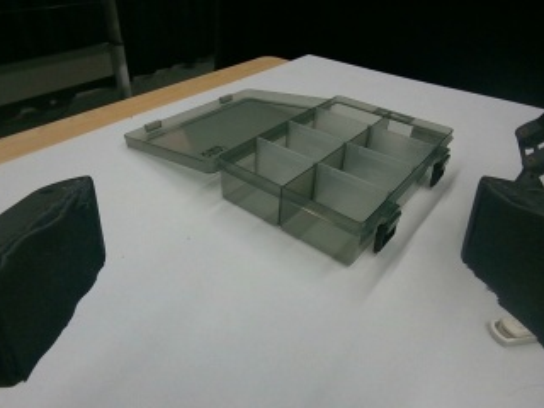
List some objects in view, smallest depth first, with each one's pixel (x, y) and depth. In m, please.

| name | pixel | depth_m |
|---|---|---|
| white plastic object | [509, 332] | 0.220 |
| gray plastic compartment box | [335, 174] | 0.290 |

